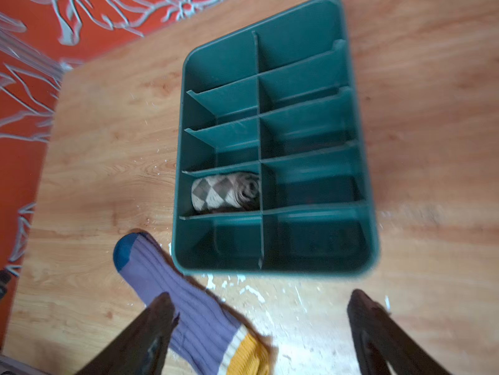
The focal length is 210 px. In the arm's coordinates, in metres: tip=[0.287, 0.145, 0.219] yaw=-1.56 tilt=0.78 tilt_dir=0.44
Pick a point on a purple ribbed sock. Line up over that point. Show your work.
Purple ribbed sock: at (205, 331)
Where the gripper would land: (318, 256)
Gap right in the image ≈ -0.167 m
Gap up in the image ≈ -0.102 m
Image right, in the arm's axes = (cos(yaw), sin(yaw)) = (cos(-1.56), sin(-1.56)) = (0.011, -1.000)
Image up, in the arm's axes = (-sin(yaw), cos(yaw)) = (1.000, 0.011)
Move = gap right × image right + gap up × image up = -0.167 × (0.011, -1.000) + (-0.102) × (1.000, 0.011) = (-0.104, 0.166) m
New position = tip + move = (0.287, 0.145) + (-0.104, 0.166) = (0.183, 0.311) m
Distance to move = √((-0.104)² + 0.166²) = 0.196 m
Lined up already (within 0.02 m)? 0.196 ≥ 0.02, so no
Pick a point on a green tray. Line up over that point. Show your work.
Green tray: at (270, 117)
Where the gripper would land: (318, 256)
Gap right in the image ≈ -0.045 m
Gap up in the image ≈ 0.168 m
Image right, in the arm's axes = (cos(yaw), sin(yaw)) = (cos(-1.56), sin(-1.56)) = (0.011, -1.000)
Image up, in the arm's axes = (-sin(yaw), cos(yaw)) = (1.000, 0.011)
Move = gap right × image right + gap up × image up = -0.045 × (0.011, -1.000) + 0.168 × (1.000, 0.011) = (0.168, 0.047) m
New position = tip + move = (0.287, 0.145) + (0.168, 0.047) = (0.455, 0.192) m
Distance to move = √(0.168² + 0.047²) = 0.174 m
Lined up already (within 0.02 m)? 0.174 ≥ 0.02, so no
